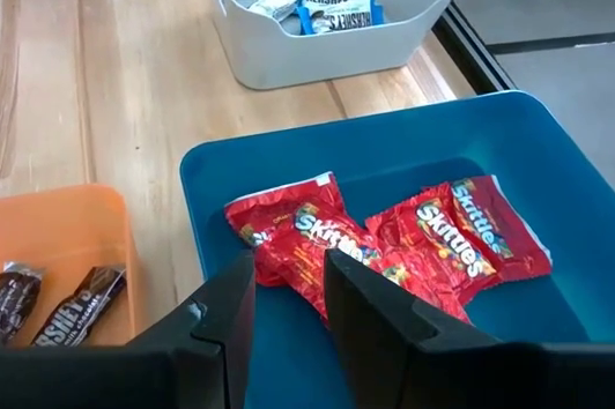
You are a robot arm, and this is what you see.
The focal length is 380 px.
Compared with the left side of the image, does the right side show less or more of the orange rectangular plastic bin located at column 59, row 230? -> Less
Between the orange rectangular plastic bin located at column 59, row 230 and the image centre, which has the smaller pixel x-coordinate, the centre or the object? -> The object
